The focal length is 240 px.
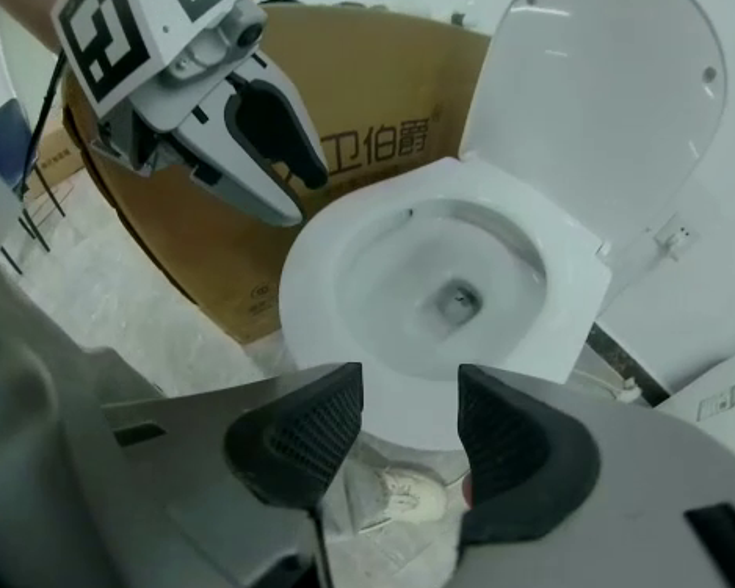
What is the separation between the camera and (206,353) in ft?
2.087

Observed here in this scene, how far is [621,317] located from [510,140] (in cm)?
60.8

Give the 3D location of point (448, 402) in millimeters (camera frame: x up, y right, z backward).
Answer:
(-98, 69, -197)

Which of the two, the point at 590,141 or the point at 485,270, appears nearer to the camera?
the point at 590,141

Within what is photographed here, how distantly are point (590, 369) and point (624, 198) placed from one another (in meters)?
0.645

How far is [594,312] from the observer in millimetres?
221

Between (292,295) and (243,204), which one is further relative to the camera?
(292,295)

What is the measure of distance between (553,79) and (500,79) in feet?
0.304

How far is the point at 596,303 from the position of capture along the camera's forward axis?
0.225m

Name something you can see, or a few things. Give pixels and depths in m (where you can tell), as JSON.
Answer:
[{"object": "upright lid", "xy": [604, 76]}, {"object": "toilet seat", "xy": [318, 294], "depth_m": 0.258}]

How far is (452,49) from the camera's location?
0.289m

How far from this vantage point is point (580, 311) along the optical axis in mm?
225

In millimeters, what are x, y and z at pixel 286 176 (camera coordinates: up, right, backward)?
(187, -140, -357)

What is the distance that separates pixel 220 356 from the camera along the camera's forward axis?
634 mm

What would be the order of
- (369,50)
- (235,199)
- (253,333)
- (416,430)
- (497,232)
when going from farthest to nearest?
(253,333) > (497,232) > (369,50) > (416,430) > (235,199)

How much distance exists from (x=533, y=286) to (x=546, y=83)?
33.9 centimetres

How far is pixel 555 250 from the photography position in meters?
0.271

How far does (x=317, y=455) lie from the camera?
84mm
